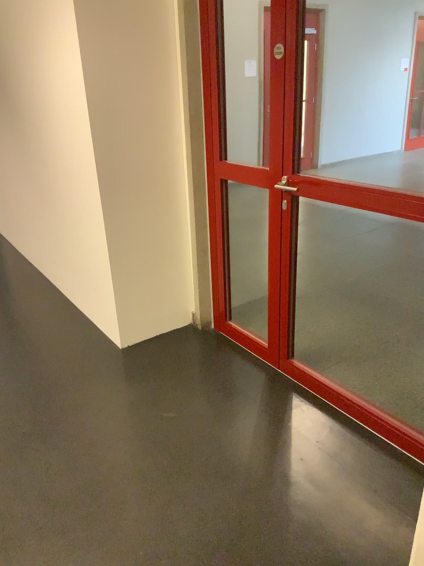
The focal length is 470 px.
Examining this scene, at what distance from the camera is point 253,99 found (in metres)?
2.87

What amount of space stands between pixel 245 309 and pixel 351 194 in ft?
5.18

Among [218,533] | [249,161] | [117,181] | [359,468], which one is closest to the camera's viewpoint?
[218,533]

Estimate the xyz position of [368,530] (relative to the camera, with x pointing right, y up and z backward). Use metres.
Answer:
(0.56, -0.90, -1.67)

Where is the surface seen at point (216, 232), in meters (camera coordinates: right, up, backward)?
(0.03, 0.26, -2.77)

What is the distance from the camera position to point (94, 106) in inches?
95.1

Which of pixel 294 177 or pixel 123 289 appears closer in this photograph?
pixel 294 177

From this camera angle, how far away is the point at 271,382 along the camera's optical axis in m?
2.52

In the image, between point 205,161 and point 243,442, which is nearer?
point 243,442

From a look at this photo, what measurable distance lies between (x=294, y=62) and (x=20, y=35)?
77.3 inches

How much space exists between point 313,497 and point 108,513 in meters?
0.79

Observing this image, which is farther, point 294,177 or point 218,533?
point 294,177

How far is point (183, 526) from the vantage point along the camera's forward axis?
1.71 meters

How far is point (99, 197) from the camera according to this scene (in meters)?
2.58

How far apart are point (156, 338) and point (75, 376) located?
58 centimetres

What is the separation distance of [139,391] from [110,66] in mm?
1674

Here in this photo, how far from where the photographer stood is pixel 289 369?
2492 mm

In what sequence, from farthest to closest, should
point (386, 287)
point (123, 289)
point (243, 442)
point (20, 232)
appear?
point (20, 232) → point (386, 287) → point (123, 289) → point (243, 442)

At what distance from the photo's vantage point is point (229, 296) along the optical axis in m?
3.41

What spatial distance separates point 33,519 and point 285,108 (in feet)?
6.38

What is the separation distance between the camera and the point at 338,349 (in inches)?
110

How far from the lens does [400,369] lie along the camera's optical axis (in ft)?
8.49

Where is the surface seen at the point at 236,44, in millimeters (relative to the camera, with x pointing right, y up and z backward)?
(148, 1359, -2748)
